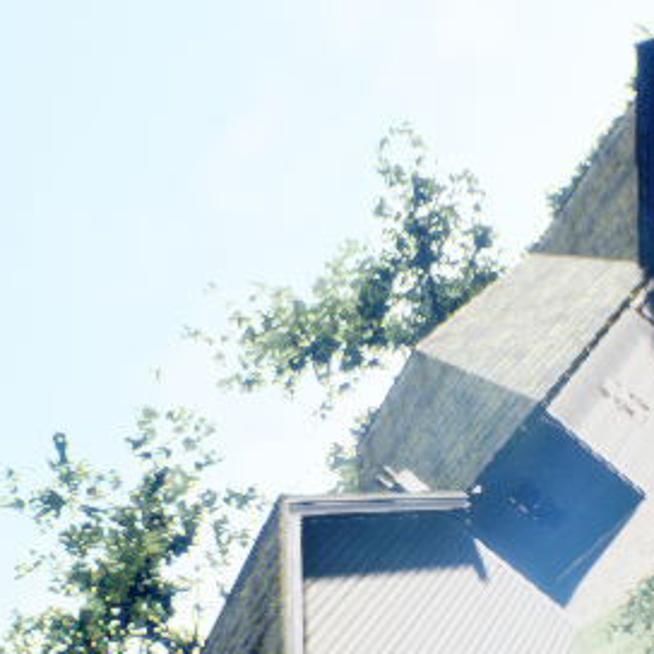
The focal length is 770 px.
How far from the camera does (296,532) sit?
41.1ft

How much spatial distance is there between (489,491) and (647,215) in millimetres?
10805

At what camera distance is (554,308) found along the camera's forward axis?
24396 mm

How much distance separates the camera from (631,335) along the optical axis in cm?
2179

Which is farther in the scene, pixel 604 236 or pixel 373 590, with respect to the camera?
pixel 604 236

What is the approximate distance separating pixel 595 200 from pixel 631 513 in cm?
1547

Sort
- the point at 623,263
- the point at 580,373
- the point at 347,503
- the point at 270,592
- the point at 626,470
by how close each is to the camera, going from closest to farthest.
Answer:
the point at 270,592
the point at 347,503
the point at 626,470
the point at 580,373
the point at 623,263

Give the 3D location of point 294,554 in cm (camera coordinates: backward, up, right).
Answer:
(-1220, -364, -52)

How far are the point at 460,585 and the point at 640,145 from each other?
53.3ft

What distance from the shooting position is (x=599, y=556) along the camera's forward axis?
55.0ft

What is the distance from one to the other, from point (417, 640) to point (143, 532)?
21.6 metres

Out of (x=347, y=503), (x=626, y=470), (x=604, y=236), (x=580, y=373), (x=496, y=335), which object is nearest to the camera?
(x=347, y=503)

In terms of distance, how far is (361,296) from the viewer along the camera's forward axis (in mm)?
48081

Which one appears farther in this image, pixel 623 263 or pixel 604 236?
pixel 604 236

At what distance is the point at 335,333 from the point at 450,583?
3504 cm

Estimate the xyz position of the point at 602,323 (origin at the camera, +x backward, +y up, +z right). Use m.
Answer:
(-21.26, 0.14, 7.77)

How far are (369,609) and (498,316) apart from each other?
50.6 ft

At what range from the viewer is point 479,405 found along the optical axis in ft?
67.4

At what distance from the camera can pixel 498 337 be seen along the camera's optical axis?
2370 cm

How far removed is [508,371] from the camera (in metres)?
20.5

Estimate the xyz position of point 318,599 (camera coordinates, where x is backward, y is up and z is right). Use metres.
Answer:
(-12.30, -4.47, -0.16)

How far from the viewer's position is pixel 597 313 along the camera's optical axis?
22.2m
